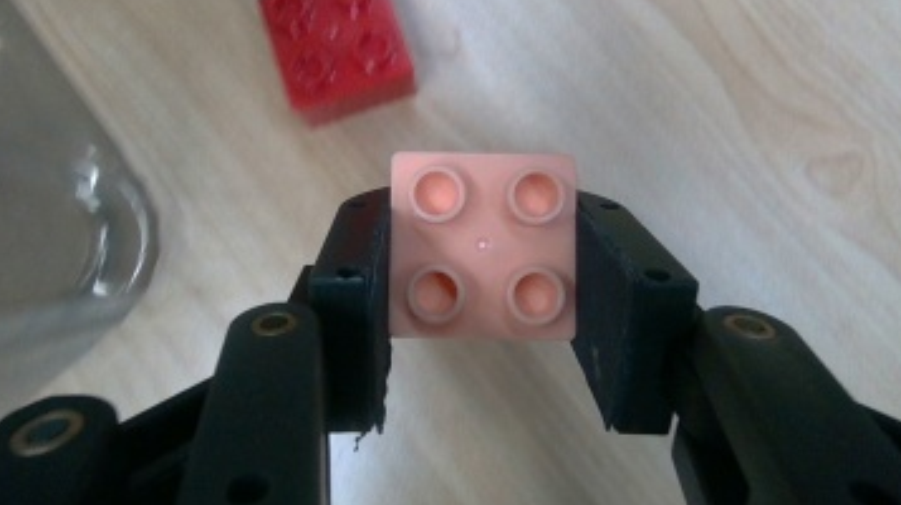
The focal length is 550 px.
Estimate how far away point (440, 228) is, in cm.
10.3
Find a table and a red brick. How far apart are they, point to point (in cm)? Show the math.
Table: pixel (707, 61), depth ≈ 14.9 cm
Red brick: pixel (339, 34), depth ≈ 13.4 cm
Difference in the image plane ≈ 9.8 cm
Depth difference = 14.9 − 13.4 = 1.5 cm
Total distance = √(difference in the image plane² + depth difference²) = √(9.8² + 1.5²) = 9.9 cm
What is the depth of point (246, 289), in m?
0.148
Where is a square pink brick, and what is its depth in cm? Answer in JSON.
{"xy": [485, 246], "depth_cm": 10.2}
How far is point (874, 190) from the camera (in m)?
0.144
